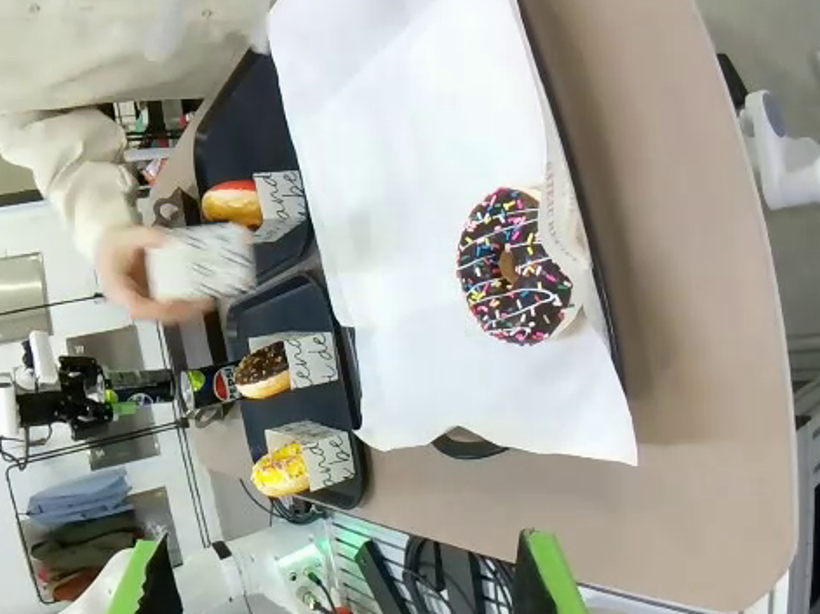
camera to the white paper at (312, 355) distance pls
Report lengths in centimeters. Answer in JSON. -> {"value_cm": 65.3}
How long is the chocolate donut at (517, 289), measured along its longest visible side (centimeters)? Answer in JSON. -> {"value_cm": 8.6}
